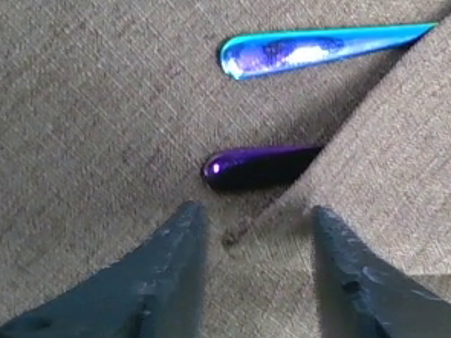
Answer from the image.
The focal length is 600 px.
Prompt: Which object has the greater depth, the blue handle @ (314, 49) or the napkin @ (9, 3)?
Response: The blue handle, by depth.

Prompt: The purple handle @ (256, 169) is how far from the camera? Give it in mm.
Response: Roughly 162mm.

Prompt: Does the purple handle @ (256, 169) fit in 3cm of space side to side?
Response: yes

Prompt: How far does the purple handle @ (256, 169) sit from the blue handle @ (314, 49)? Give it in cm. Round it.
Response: It comes to 4cm.

